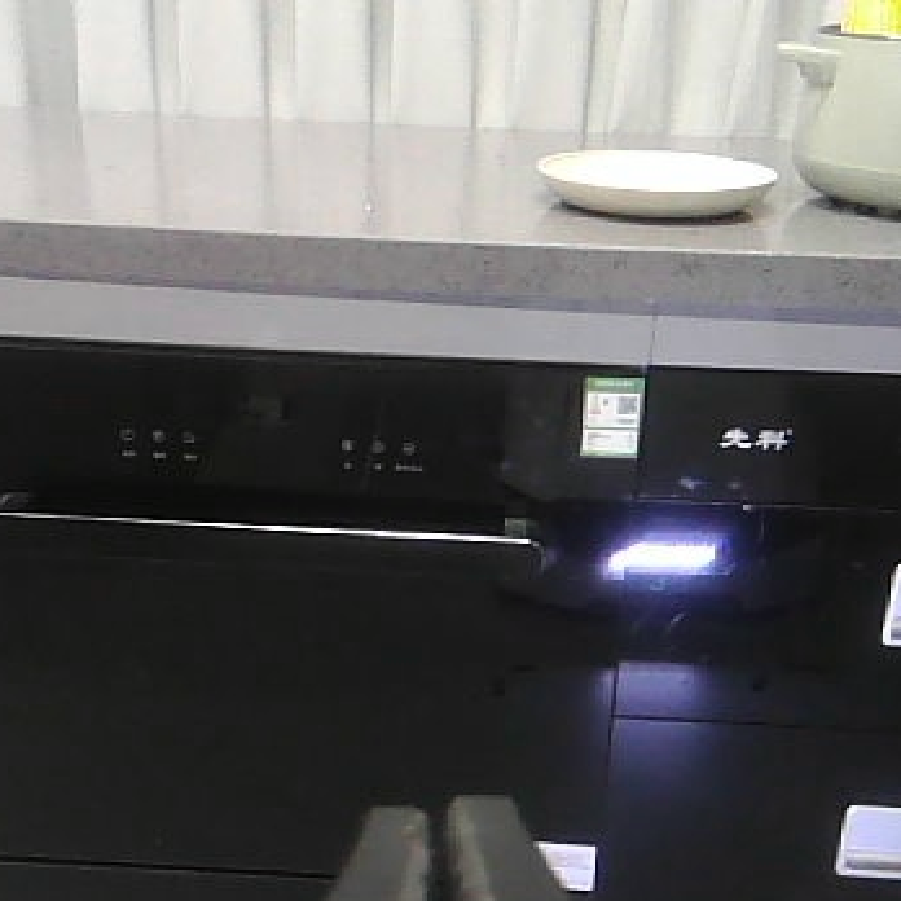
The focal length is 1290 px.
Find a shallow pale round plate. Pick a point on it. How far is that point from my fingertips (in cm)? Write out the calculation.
Where the fingertips would meet: at (433, 890), depth ≈ 12.0 cm
Shallow pale round plate: at (622, 182), depth ≈ 103.9 cm
Ahead = object depth - fingertip depth = 103.9 - 12.0 = 91.9 cm
Right of the fingertips ≈ 15.4 cm
Down from the fingertips ≈ -34.1 cm
Total distance = √(ahead² + right² + down²) = √(91.9² + 15.4² + (-34.1)²) = 99.2 cm
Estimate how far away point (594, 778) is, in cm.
114.2
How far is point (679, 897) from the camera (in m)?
1.194
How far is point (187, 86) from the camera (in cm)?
148.9
